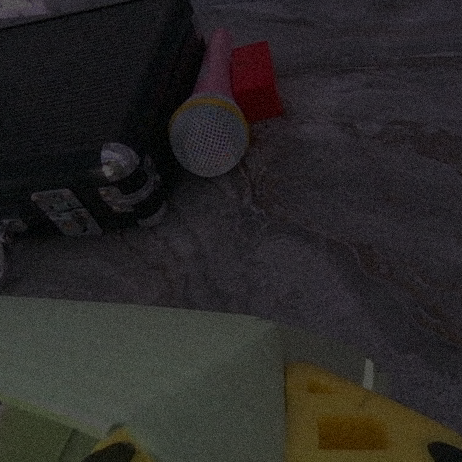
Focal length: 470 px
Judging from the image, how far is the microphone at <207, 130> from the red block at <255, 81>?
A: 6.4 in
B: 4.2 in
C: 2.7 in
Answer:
C
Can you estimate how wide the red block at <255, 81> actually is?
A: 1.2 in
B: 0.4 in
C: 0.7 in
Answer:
A
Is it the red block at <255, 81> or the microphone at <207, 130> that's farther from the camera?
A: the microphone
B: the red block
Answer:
B
